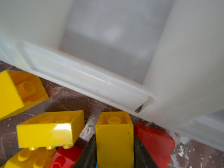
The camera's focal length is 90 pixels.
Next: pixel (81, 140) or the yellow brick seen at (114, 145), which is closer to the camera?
The yellow brick seen at (114, 145)

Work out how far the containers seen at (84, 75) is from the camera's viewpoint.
67 mm

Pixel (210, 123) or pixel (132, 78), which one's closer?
Pixel (210, 123)

